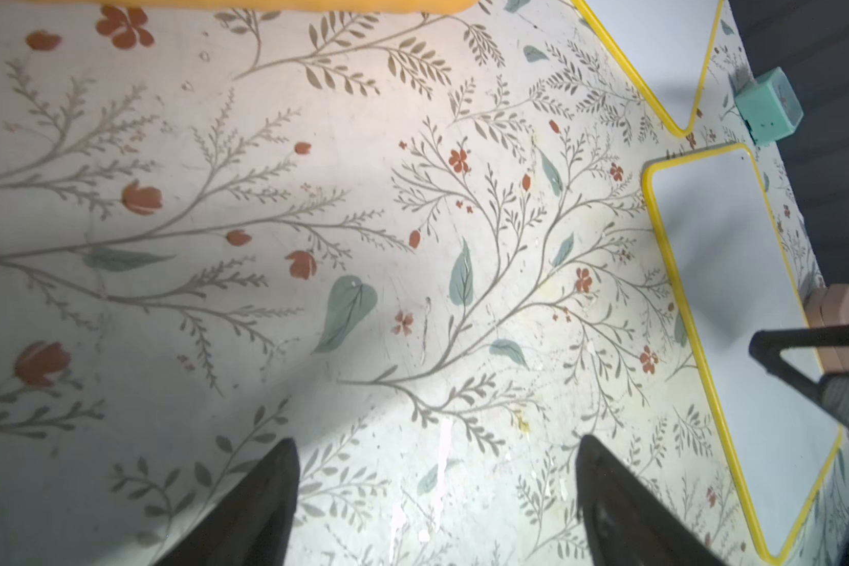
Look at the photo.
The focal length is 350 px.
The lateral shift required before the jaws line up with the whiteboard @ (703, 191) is 24.1 cm right.
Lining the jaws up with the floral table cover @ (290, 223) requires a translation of 5.8 cm left and 3.7 cm up.
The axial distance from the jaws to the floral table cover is 6.8 cm.
